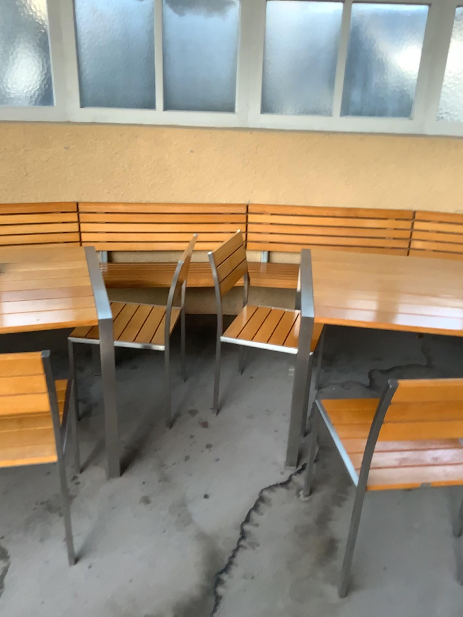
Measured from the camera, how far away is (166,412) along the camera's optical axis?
2.57m

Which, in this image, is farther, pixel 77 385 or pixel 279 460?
pixel 77 385

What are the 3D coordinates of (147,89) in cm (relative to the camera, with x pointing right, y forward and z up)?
(-53, 324, 135)

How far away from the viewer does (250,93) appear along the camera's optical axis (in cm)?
328

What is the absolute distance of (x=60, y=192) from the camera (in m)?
3.21

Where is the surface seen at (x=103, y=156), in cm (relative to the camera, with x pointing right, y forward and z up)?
(-79, 320, 91)

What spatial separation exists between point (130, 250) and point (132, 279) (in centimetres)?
20

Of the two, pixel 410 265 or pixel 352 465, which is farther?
pixel 410 265

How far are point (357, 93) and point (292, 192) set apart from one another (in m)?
0.75

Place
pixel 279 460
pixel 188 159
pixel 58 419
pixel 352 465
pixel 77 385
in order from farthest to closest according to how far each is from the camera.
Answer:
1. pixel 188 159
2. pixel 77 385
3. pixel 279 460
4. pixel 58 419
5. pixel 352 465

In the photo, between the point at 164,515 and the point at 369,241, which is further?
the point at 369,241

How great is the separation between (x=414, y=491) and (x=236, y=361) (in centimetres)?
124

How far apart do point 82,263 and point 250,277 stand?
125cm

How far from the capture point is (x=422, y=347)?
3162 millimetres

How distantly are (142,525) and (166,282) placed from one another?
157cm

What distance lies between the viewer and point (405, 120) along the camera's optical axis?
332 cm

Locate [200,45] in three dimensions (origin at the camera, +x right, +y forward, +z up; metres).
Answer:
(-0.19, 3.18, 1.60)

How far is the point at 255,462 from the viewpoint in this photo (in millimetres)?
2258

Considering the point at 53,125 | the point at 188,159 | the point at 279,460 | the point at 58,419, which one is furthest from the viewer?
the point at 188,159

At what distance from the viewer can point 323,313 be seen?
1996mm

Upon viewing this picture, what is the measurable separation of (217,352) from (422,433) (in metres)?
1.37

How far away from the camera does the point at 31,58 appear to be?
306cm

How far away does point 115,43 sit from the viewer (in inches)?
123
